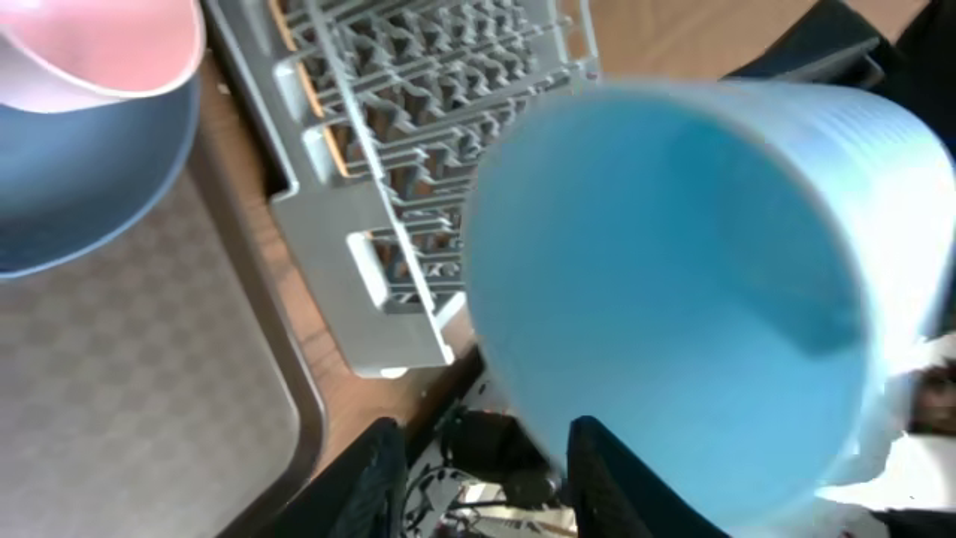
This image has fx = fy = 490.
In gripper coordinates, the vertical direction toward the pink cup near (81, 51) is up.
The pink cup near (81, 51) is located 27 centimetres from the end effector's fingertips.
